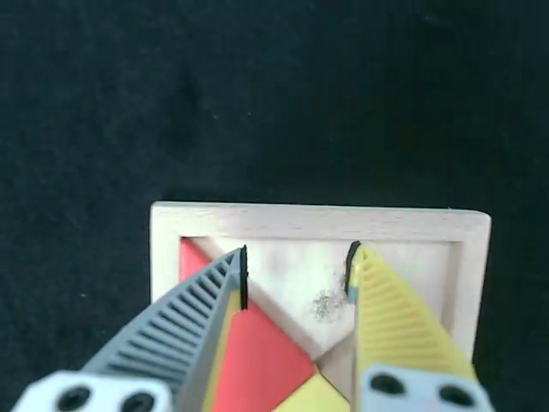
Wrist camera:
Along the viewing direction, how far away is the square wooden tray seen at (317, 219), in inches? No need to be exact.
I'd estimate 5 in.

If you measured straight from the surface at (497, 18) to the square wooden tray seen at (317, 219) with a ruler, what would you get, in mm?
They're about 89 mm apart.

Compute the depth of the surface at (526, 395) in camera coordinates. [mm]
Its depth is about 157 mm.

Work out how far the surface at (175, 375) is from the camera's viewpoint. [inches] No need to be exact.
The depth is 3 in.

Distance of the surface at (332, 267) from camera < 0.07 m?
No

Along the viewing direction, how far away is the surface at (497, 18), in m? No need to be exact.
Depth: 0.13 m.

